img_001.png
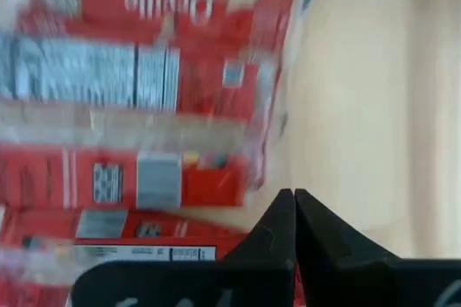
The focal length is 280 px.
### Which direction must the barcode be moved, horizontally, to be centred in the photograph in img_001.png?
Right.

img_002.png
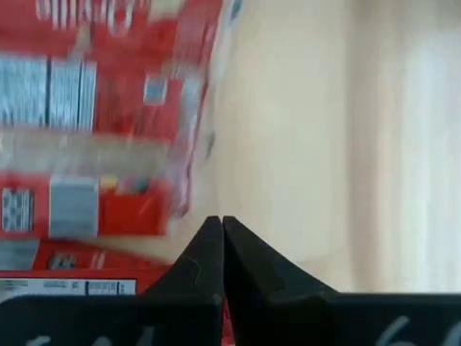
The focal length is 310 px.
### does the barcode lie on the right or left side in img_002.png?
Left.

